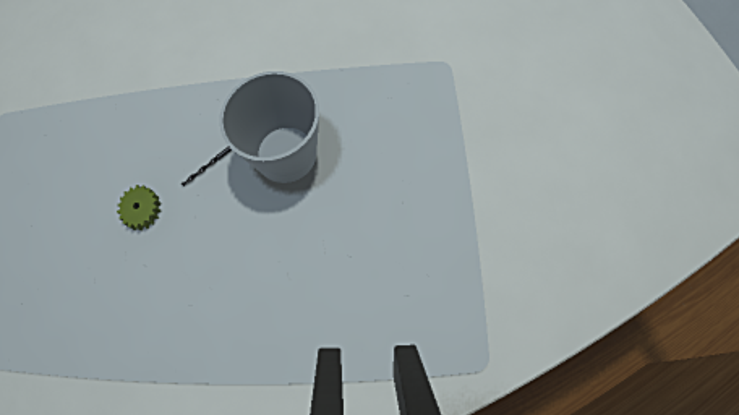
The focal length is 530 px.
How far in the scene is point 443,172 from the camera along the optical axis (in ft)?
1.561

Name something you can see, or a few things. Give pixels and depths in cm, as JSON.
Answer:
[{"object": "gear", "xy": [138, 208], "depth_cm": 46.1}, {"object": "cup", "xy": [273, 124], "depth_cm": 48.2}]

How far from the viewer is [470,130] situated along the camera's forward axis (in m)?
0.491

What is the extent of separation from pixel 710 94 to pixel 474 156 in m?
0.294

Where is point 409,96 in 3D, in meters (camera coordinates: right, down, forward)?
(0.039, -0.107, 0.502)

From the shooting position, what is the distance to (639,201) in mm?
463

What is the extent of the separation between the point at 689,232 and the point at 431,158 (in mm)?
266

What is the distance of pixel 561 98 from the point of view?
1.640ft

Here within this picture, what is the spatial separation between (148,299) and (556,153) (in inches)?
15.86

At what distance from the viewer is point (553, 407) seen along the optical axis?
1.046 m

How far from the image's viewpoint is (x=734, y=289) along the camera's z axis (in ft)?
3.613

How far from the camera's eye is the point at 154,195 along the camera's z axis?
468mm

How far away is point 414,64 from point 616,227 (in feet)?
0.828

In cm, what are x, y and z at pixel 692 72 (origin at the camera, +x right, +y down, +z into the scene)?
(36.6, -14.7, 50.7)

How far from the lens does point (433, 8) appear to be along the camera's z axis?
1.769ft
